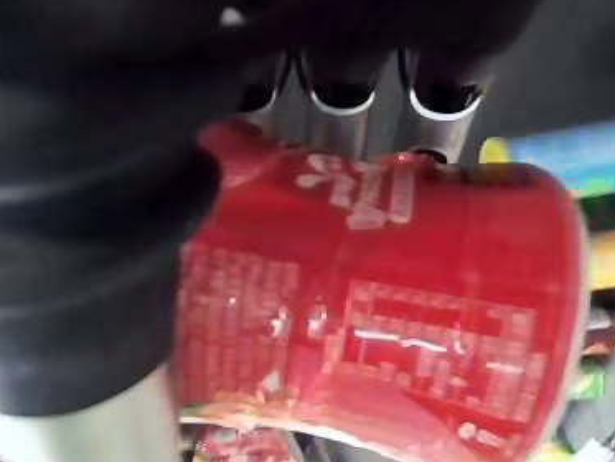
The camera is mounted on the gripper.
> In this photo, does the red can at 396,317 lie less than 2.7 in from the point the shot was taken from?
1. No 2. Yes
1. No
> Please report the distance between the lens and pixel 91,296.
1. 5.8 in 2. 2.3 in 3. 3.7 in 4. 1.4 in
2. 2.3 in
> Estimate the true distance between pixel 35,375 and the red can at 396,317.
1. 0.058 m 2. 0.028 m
1. 0.058 m
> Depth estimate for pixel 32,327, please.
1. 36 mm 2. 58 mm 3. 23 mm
2. 58 mm
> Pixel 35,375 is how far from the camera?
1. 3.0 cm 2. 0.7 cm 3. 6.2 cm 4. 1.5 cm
3. 6.2 cm
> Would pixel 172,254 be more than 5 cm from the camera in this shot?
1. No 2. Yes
2. Yes
